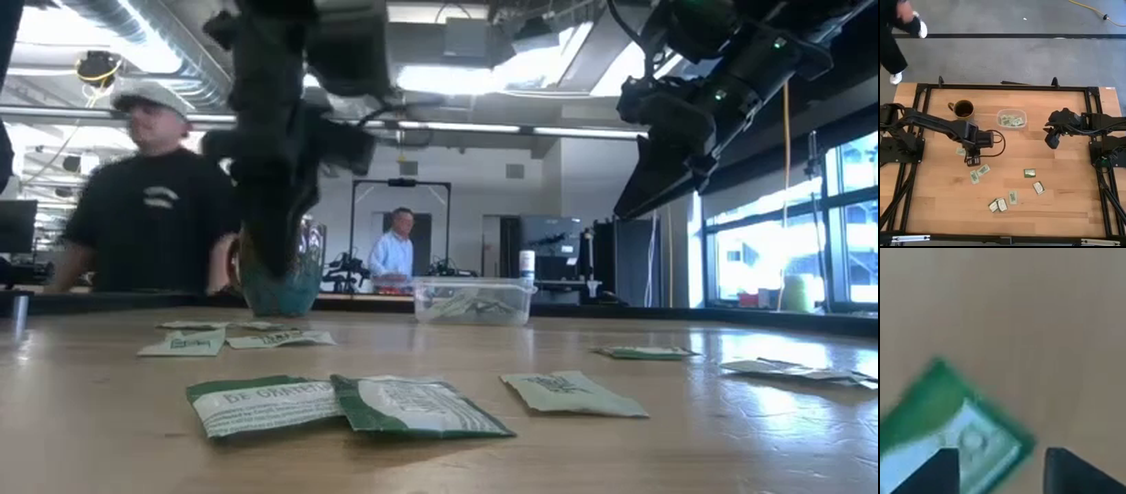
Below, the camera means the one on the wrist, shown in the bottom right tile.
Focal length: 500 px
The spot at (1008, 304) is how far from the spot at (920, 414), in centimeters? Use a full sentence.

distance from the spot at (920, 414) to the spot at (1008, 304) is roughly 4 centimeters

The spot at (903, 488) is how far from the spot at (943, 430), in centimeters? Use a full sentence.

distance from the spot at (943, 430) to the spot at (903, 488) is roughly 6 centimeters

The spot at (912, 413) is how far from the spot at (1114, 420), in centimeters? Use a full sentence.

distance from the spot at (1114, 420) to the spot at (912, 413) is roughly 6 centimeters

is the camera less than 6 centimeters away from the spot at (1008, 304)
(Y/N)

N.

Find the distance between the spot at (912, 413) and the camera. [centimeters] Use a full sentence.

In this image, the depth of the spot at (912, 413) is roughly 14 centimeters.

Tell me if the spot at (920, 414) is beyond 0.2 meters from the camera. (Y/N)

N.

